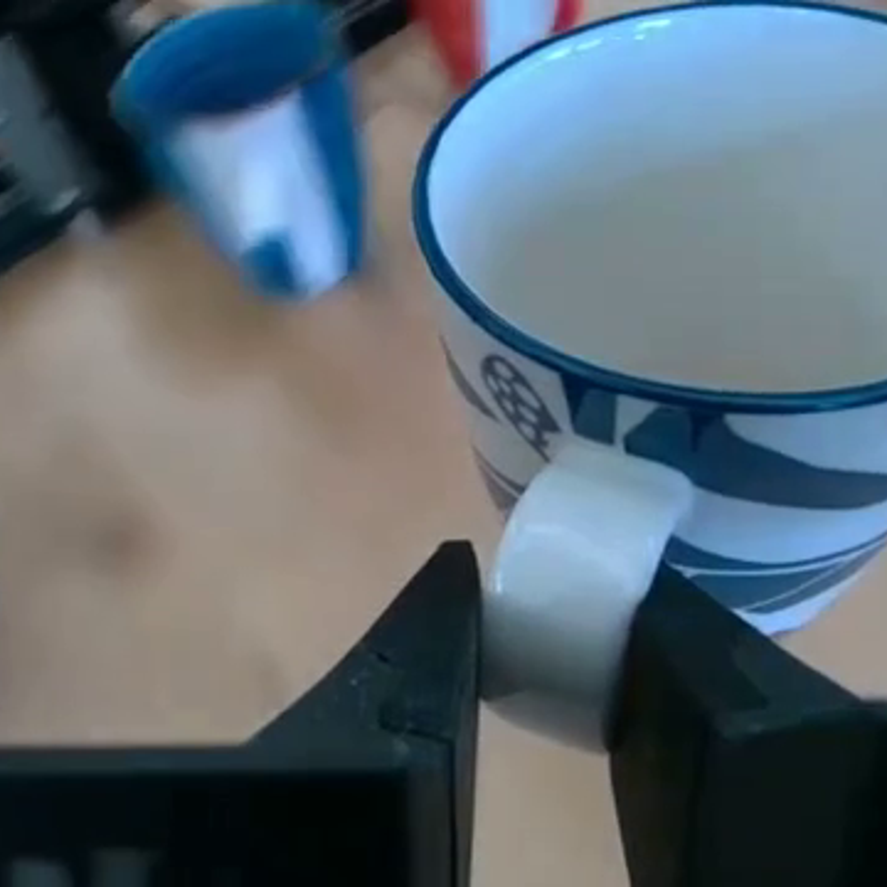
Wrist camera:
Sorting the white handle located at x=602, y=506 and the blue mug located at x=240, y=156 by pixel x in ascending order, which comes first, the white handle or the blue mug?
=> the blue mug
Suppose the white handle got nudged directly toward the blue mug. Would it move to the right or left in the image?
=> left
